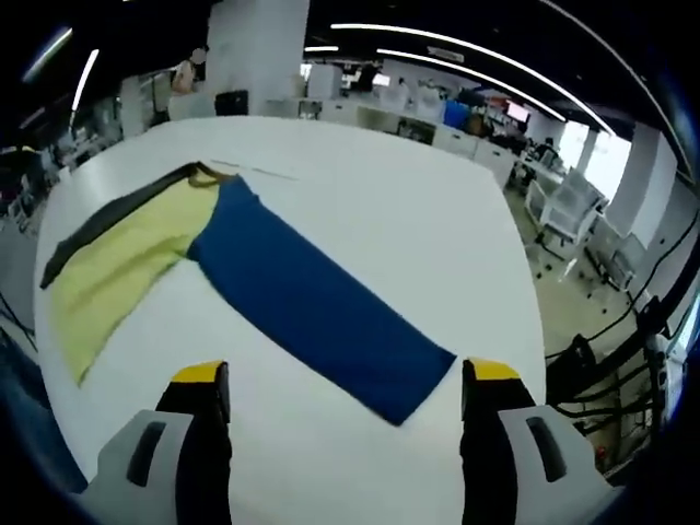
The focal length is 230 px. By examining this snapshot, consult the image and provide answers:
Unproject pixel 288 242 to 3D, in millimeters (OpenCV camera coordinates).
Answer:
(-70, -26, 279)

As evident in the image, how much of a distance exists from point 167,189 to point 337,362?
18.54 inches

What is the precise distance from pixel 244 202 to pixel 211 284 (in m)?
0.17

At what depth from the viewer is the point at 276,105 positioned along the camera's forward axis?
2461 millimetres

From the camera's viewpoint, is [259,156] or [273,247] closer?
[273,247]

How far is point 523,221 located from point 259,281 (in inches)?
117.03

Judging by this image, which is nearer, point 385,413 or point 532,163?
point 385,413

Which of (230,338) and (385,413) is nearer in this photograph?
(385,413)

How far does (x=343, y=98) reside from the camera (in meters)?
2.05

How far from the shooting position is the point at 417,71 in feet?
15.21

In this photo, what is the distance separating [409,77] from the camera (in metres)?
4.82

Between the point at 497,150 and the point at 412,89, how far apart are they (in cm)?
518.5

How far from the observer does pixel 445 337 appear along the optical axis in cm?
20.7

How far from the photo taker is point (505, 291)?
0.26 metres

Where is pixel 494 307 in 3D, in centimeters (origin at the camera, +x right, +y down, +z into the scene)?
(18.5, 5.5, 24.0)

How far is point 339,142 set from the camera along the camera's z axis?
25.40 inches

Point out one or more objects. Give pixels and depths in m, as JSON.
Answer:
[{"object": "table", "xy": [438, 219], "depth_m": 0.371}, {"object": "blue sleeve", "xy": [306, 306], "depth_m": 0.215}]

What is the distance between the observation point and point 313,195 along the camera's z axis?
1.235 ft
